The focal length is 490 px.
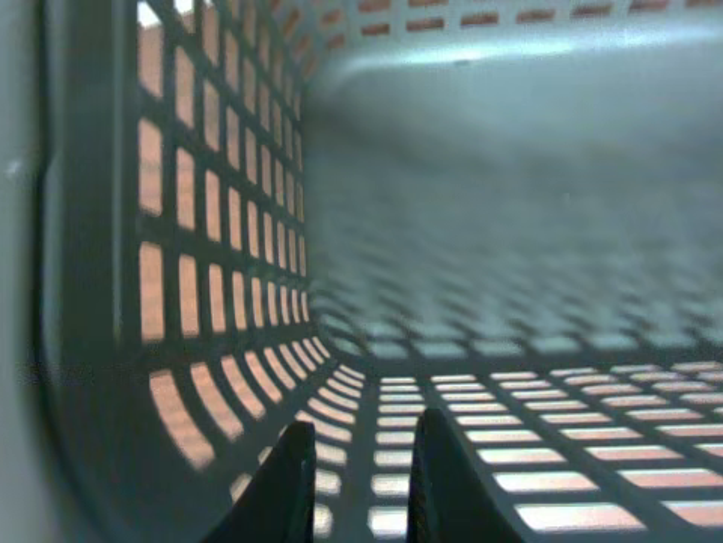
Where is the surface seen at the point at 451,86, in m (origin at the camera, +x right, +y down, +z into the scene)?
(0.061, -0.128, 0.343)

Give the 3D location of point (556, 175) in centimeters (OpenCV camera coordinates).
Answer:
(13.0, -6.4, 33.4)

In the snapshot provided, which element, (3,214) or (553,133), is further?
(553,133)

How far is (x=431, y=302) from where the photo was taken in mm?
326

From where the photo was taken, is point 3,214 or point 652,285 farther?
point 652,285

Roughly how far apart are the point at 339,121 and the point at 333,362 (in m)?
0.165

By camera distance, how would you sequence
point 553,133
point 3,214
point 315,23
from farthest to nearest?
point 553,133
point 315,23
point 3,214

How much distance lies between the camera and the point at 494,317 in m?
0.324

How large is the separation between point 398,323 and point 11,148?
0.853 ft

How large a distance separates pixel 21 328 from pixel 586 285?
31.8 centimetres

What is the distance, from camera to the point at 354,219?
0.332 meters

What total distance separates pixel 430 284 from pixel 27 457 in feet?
0.883

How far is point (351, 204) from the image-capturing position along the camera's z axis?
33.3 centimetres

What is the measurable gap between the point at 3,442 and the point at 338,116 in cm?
29.9

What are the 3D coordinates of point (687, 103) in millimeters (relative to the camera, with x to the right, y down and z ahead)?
(217, -112, 338)

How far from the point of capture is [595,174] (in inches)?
13.15

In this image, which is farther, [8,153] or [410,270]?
[410,270]

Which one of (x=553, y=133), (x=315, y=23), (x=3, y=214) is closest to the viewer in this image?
(x=3, y=214)

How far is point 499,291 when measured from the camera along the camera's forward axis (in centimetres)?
32.6

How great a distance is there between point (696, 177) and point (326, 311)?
25.9cm

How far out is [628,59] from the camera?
34.2 cm

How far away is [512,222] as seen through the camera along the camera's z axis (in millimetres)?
331

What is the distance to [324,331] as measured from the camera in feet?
1.065
